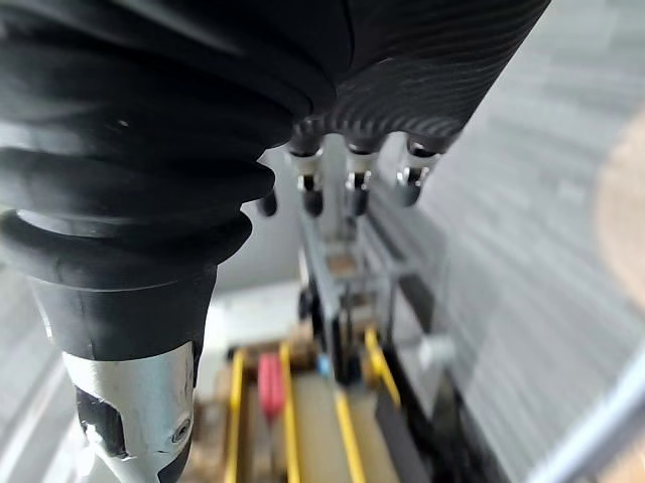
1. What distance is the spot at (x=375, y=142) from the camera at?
0.10 m
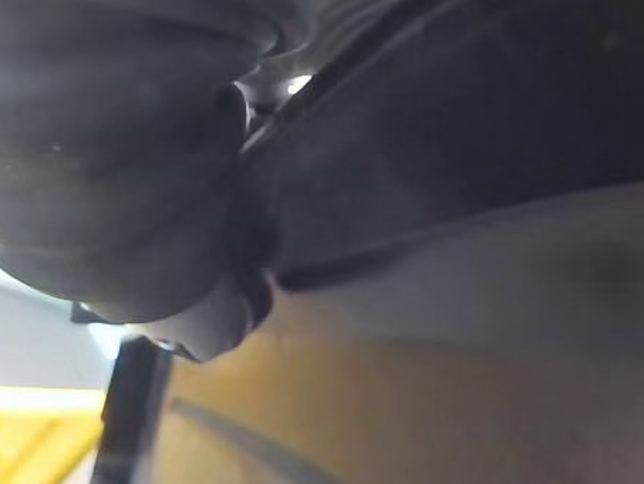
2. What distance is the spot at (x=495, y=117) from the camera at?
0.07 m
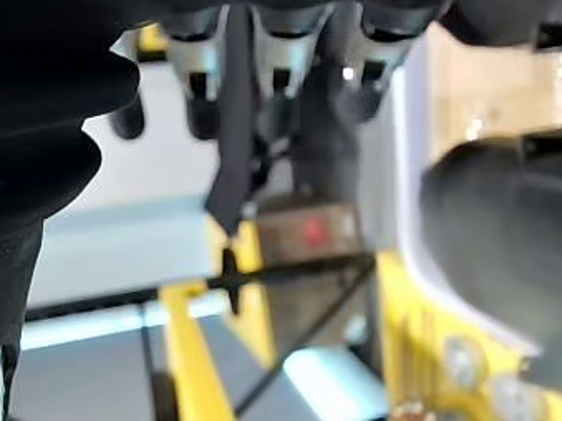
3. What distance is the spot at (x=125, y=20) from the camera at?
0.06 m
